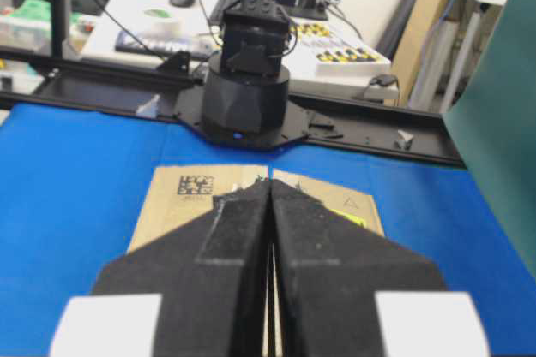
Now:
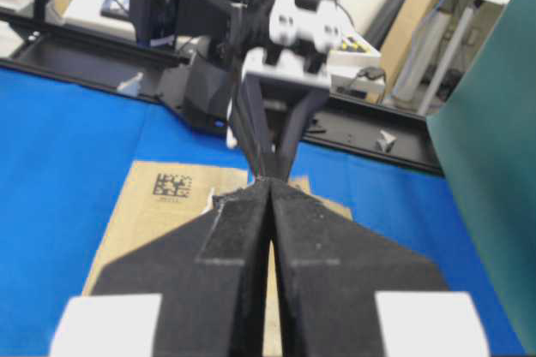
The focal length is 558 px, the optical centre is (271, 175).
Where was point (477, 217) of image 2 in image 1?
[503, 203]
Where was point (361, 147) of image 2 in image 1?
[380, 147]
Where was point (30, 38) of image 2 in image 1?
[50, 74]
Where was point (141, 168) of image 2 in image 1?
[164, 172]
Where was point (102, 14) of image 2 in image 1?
[116, 49]
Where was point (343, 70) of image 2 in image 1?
[356, 80]
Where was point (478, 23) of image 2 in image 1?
[487, 28]
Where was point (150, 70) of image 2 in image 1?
[166, 93]
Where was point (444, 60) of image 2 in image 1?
[456, 69]
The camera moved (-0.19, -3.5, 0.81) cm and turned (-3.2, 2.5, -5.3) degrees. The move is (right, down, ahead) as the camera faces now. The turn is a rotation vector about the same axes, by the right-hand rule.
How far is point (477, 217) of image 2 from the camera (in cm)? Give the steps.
In image 1: (503, 203)
Lens distortion: small
With the camera's turn undone = (503, 203) rotated by (3.2, -2.5, 5.3) degrees = (472, 191)
Disparity in y = 191 − 217 = -26 px
Pixels from centre = 191 − 175 = 16 px
Depth = (focal length × move down − pixels from centre × move ahead) ÷ disparity = (558 × (-3.5) − 16 × 0.81) ÷ (-26) = (-1953 − 12.96) ÷ (-26) = -1965.96 ÷ (-26) = 75.6 cm
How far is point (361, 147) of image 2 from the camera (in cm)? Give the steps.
In image 1: (380, 147)
Lens distortion: small
With the camera's turn undone = (380, 147) rotated by (3.2, -2.5, 5.3) degrees = (359, 125)
Disparity in y = 125 − 147 = -22 px
Pixels from centre = 125 − 175 = -50 px
Depth = (focal length × move down − pixels from centre × move ahead) ÷ disparity = (558 × (-3.5) − (-50) × 0.81) ÷ (-22) = (-1953 − (-40.5)) ÷ (-22) = -1912.5 ÷ (-22) = 86.9 cm
